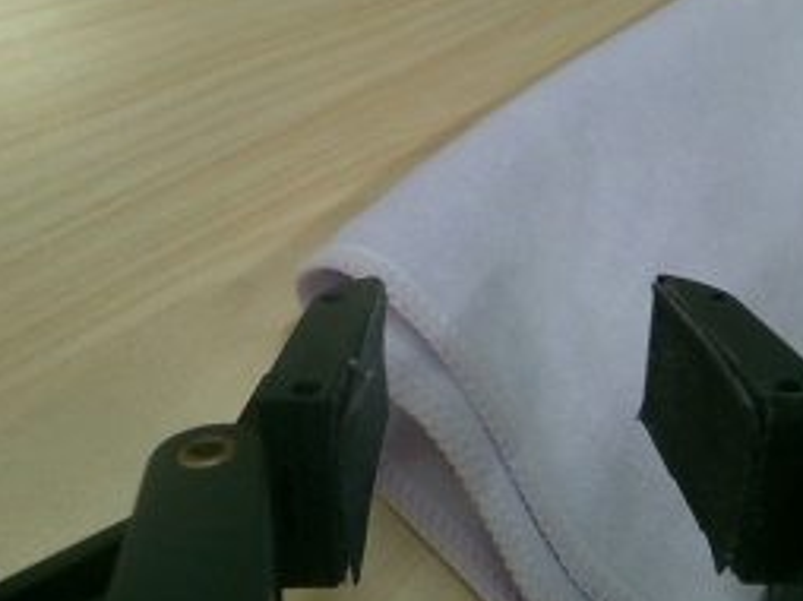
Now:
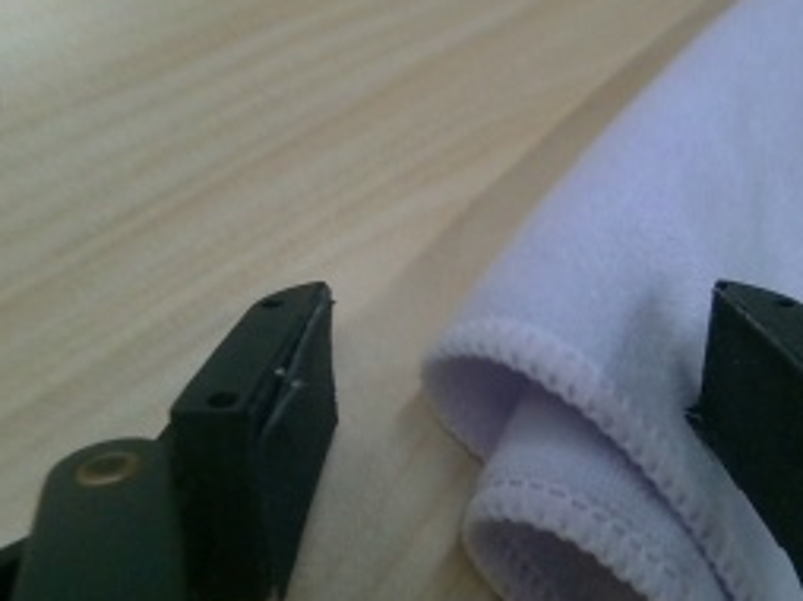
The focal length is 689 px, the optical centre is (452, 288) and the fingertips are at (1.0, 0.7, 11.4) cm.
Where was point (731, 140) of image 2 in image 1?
[568, 139]
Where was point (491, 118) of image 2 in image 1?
[395, 140]
